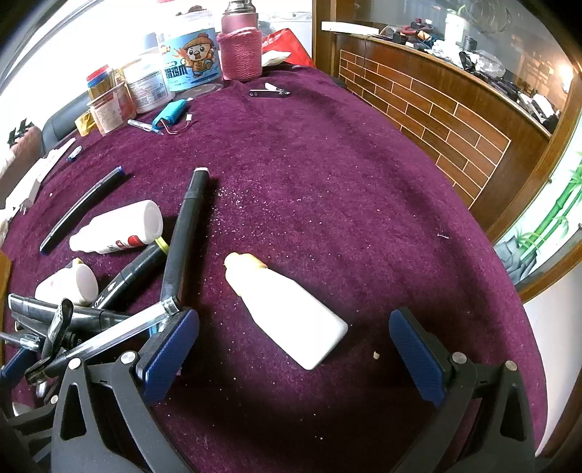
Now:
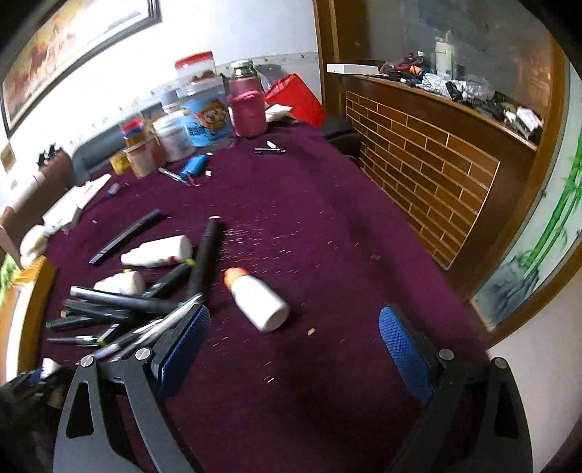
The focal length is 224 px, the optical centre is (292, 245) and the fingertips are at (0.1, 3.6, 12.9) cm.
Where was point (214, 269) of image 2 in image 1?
[202, 252]
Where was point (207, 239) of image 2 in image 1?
[190, 203]
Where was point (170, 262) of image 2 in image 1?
[132, 244]
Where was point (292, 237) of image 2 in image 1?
[321, 201]
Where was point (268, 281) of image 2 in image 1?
[296, 273]
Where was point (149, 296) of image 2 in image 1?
[99, 305]
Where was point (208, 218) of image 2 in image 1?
[189, 171]
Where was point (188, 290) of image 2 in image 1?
[161, 289]
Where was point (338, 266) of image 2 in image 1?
[401, 247]
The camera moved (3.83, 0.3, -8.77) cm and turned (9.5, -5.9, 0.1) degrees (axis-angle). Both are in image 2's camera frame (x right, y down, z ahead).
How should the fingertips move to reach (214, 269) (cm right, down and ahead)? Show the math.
In image 1: (202, 252)
Lens distortion: small
Corrected for the turn = (202, 252) rotated by (-9.5, 5.9, -0.1) degrees = (226, 289)
Disparity in y = 289 - 269 = 20 px
Pixels from centre = 289 - 245 = 44 px
Depth = (focal length * move down - pixels from centre * move ahead) / disparity = (224 * 0.3 - 44 * (-8.77)) / 20 = (67.2 - (-385.88)) / 20 = 453.08 / 20 = 22.7 cm
Right of the camera: about -8.3 cm
Down from the camera: about 2.5 cm
Offset = (right, down, depth) - fingertips = (-8.3, 2.5, 22.7) - (0.1, 3.6, 12.9) = (-8.4, -1.1, 9.8) cm
Would the fingertips close on that exact spot? no
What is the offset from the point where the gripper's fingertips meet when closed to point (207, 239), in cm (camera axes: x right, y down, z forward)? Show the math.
In image 1: (190, 203)
Lens distortion: too large to triangulate
Depth by eye: about 23.8 cm
Right of the camera: about -9.5 cm
Down from the camera: about -0.7 cm
Offset = (right, down, depth) - fingertips = (-9.5, -0.7, 23.8) - (0.1, 3.6, 12.9) = (-9.6, -4.3, 10.9) cm
Would the fingertips close on that exact spot? no
